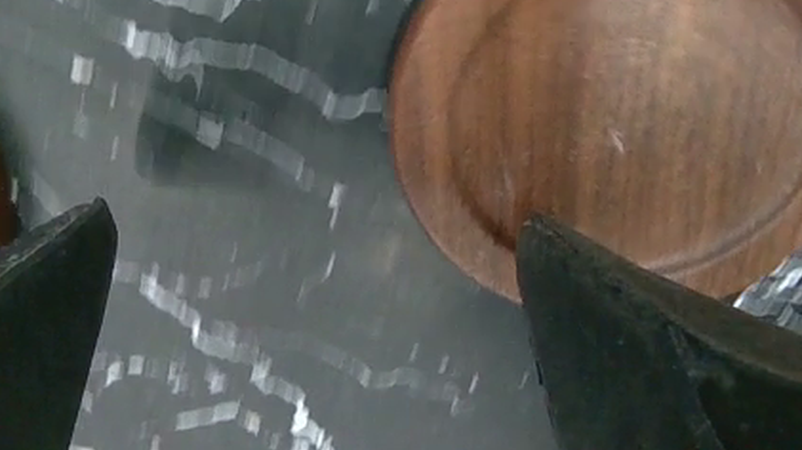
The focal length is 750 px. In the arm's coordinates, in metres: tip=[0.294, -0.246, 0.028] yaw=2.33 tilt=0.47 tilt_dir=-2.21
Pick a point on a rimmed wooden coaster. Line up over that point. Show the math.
Rimmed wooden coaster: pixel (648, 65)
Going straight down, the gripper lands at: (316, 195)
Gap right in the picture: about 0.062 m
Gap up in the picture: about 0.033 m
Picture right, in the arm's axes = (cos(yaw), sin(yaw)) = (cos(2.33), sin(2.33)) = (-0.688, 0.725)
Picture up, in the arm's axes = (-sin(yaw), cos(yaw)) = (-0.725, -0.688)
Move = gap right * picture right + gap up * picture up = 0.062 * (-0.688, 0.725) + 0.033 * (-0.725, -0.688) = (-0.067, 0.022) m
Target = tip + move = (0.294, -0.246) + (-0.067, 0.022) = (0.227, -0.224) m
Length of the move = sqrt((-0.067)^2 + 0.022^2) = 0.071 m
Lined up before moving (within 0.02 m)? 0.071 >= 0.02, so no
